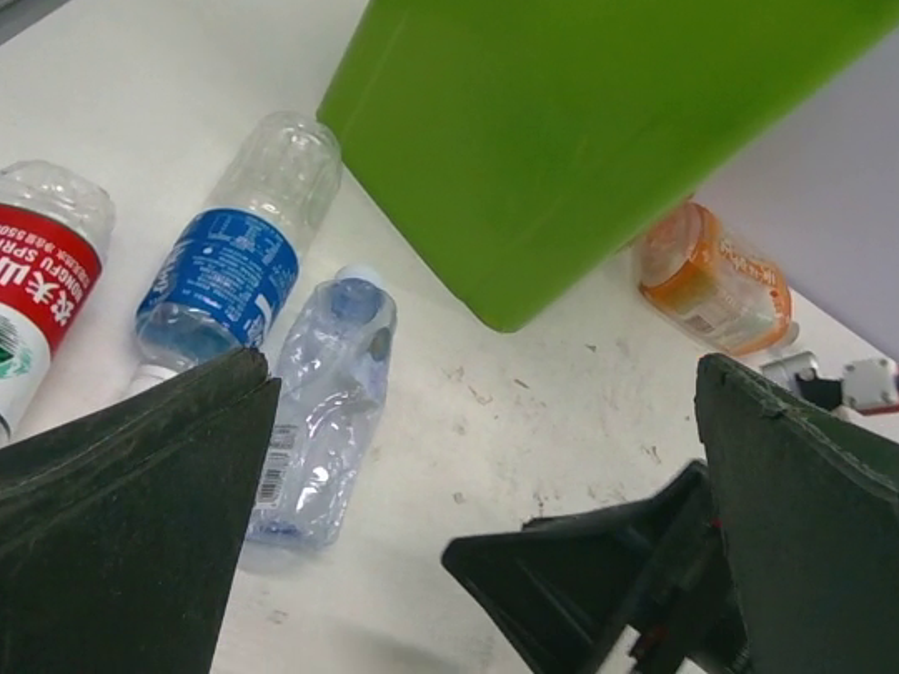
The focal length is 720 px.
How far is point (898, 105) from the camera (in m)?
0.702
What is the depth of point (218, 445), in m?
0.121
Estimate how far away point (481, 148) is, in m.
0.464
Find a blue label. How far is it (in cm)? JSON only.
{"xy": [227, 273], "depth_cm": 35.8}
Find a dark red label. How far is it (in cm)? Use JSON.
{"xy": [7, 257], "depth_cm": 30.0}
